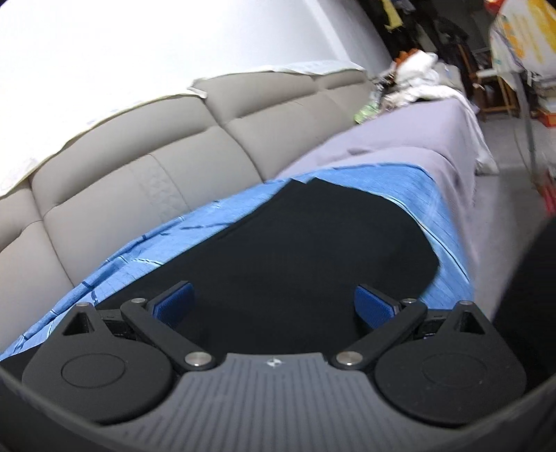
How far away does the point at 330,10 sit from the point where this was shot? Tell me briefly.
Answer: From the viewpoint of this photo, the point at 330,10 is 1791 mm away.
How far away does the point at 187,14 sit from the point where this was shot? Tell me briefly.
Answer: From the viewpoint of this photo, the point at 187,14 is 917 mm away.
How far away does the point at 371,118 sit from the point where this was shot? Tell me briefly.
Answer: From the viewpoint of this photo, the point at 371,118 is 1000 mm away.
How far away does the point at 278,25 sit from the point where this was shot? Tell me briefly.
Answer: From the viewpoint of this photo, the point at 278,25 is 1327 mm away.
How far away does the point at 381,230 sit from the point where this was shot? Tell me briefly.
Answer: From the viewpoint of this photo, the point at 381,230 is 215 mm away.
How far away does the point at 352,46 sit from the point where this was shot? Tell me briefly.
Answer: From the viewpoint of this photo, the point at 352,46 is 1926 mm away.
